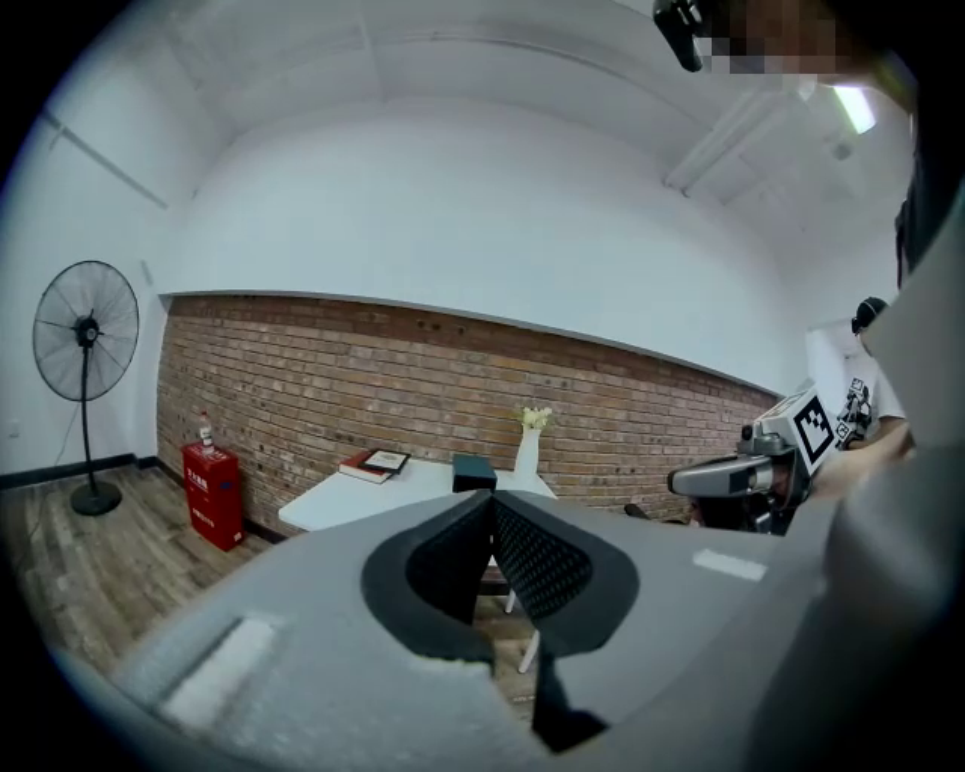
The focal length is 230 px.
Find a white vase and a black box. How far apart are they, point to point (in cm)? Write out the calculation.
White vase: pixel (528, 457), depth: about 92.5 cm
Black box: pixel (474, 472), depth: about 78.3 cm
Offset across the image: about 22.2 cm
Depth offset = 92.5 - 78.3 = 14.2 cm
Distance = sqrt(offset across the image^2 + depth offset^2) = sqrt(22.2^2 + 14.2^2) = 26.4 cm
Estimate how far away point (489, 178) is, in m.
0.947
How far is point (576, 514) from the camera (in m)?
0.076
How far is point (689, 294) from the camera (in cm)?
102.9
